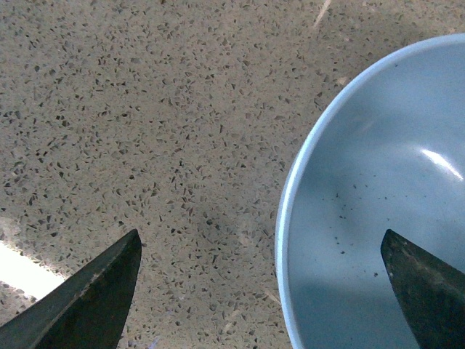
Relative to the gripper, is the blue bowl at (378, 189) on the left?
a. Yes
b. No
b.

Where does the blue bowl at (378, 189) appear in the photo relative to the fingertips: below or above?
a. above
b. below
a.

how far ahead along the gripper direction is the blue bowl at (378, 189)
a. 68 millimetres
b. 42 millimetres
b.

